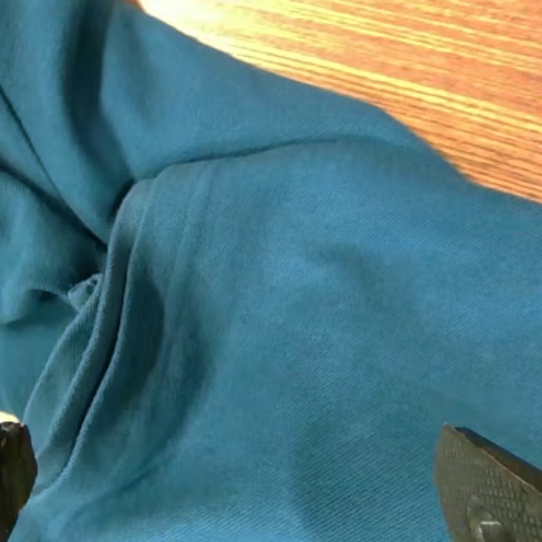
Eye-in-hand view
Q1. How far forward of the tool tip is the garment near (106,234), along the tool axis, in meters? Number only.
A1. 0.120

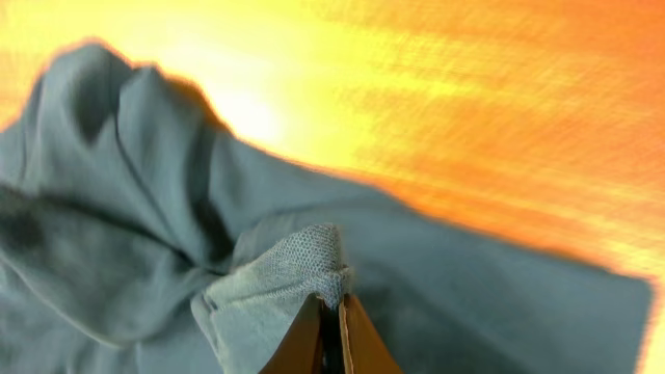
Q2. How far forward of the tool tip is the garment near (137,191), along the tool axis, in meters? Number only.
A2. 0.130

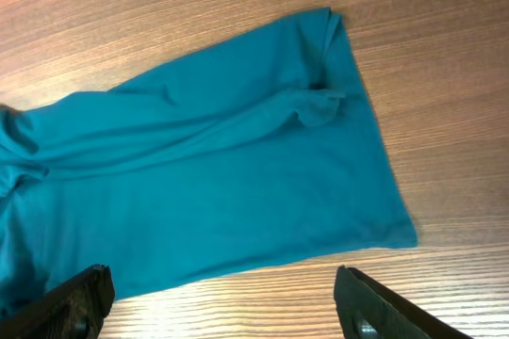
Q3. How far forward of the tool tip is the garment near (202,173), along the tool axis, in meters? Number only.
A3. 0.313

